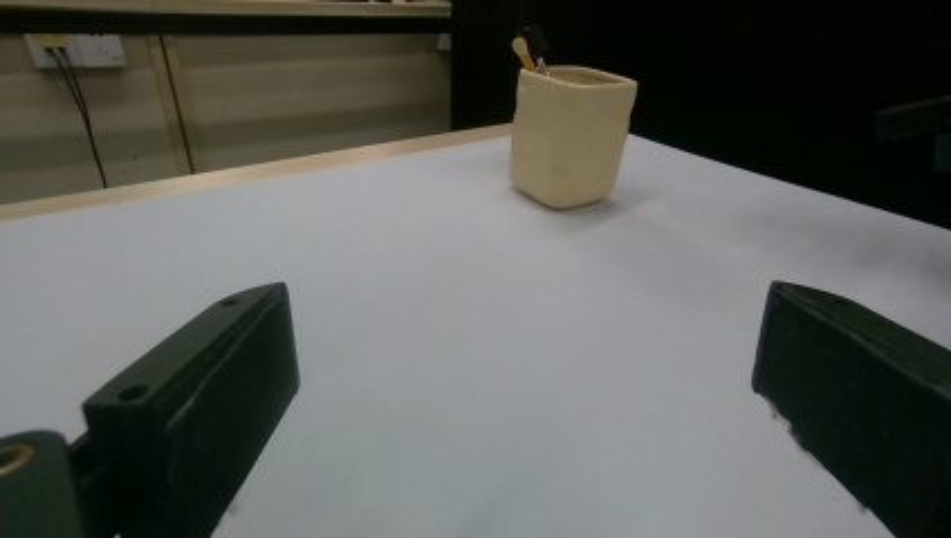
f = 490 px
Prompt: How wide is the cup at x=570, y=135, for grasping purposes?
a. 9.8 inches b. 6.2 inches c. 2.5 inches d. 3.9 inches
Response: d.

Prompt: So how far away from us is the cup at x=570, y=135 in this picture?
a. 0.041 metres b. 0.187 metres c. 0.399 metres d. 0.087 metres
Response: c.

